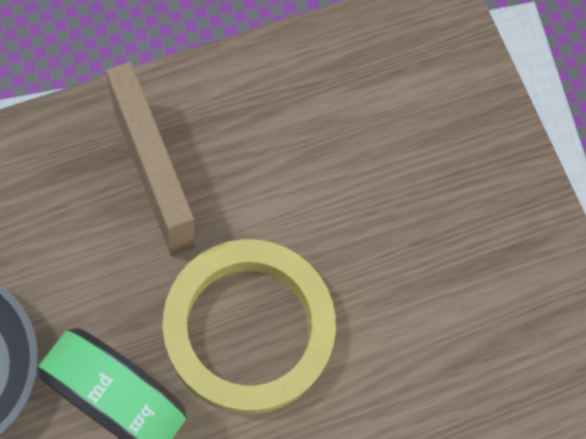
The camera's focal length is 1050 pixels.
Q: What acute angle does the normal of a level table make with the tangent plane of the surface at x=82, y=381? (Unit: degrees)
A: 75
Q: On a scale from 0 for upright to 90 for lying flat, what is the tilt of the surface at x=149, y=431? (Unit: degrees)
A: 40
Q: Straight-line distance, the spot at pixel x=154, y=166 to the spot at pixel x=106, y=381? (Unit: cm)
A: 13
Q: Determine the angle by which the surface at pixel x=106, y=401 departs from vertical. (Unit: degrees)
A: 82
